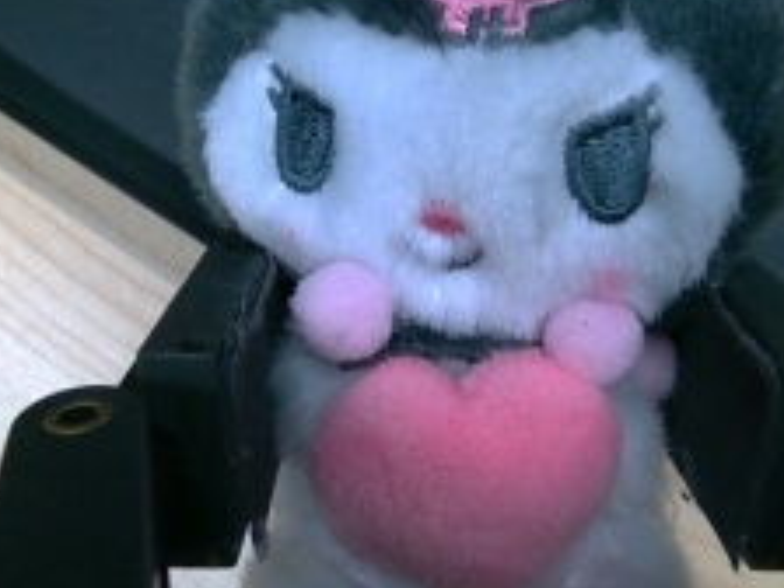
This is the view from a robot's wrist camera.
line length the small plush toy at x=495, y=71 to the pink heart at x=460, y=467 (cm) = 3.7
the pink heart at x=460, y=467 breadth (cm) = 2.7
